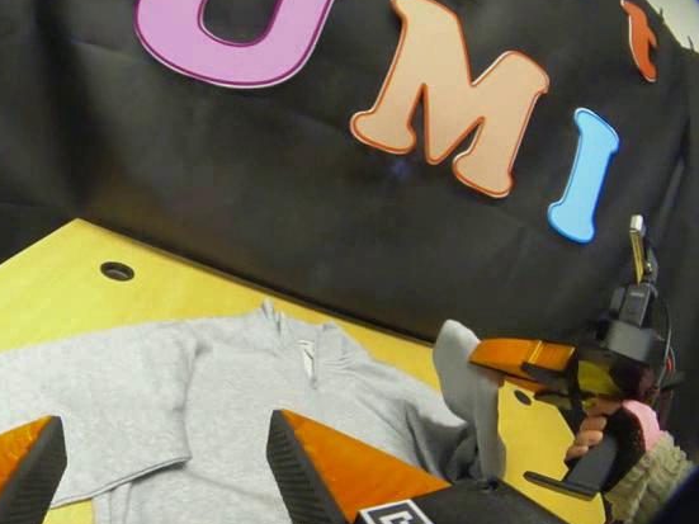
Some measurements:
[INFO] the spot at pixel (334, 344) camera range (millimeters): 572
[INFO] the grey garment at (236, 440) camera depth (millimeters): 346
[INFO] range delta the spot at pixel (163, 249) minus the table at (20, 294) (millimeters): 269
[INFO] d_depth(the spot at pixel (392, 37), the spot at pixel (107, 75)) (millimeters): 77
